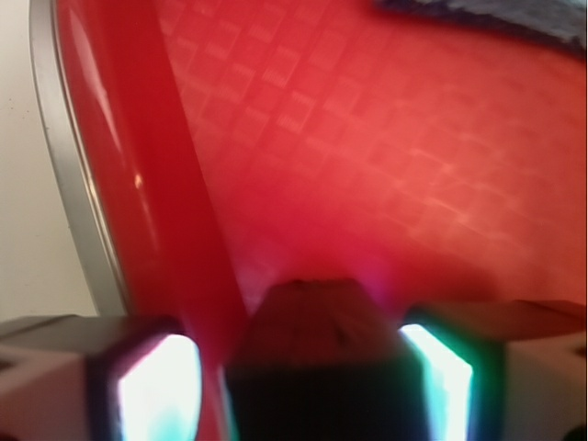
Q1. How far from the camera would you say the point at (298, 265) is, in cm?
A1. 7.6cm

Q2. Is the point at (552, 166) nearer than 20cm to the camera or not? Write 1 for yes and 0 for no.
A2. 1

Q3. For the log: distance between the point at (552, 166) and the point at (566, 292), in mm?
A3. 31mm

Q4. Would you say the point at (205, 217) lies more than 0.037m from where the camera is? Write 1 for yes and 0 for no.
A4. 1

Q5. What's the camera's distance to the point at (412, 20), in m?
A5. 0.068m

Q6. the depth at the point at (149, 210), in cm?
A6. 6.7cm

